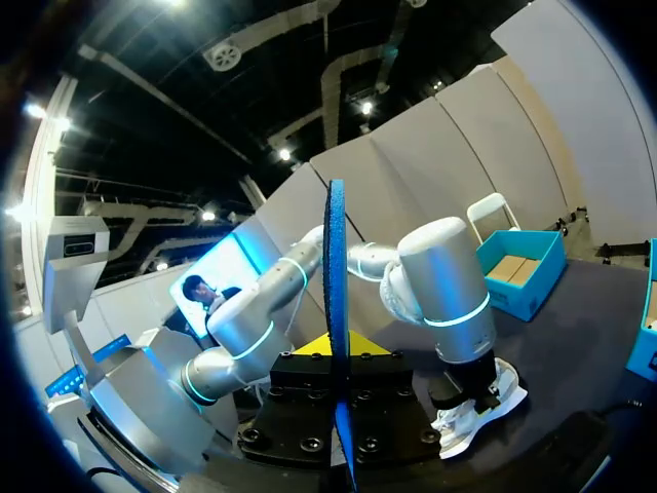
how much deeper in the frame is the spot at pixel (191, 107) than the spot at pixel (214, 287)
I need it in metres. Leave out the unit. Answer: 0.67
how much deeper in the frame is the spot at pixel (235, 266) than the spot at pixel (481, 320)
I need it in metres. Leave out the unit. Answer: 1.66
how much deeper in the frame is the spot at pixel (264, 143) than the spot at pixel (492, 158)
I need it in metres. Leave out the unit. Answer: 3.31
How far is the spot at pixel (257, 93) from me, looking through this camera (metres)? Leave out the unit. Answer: 3.20
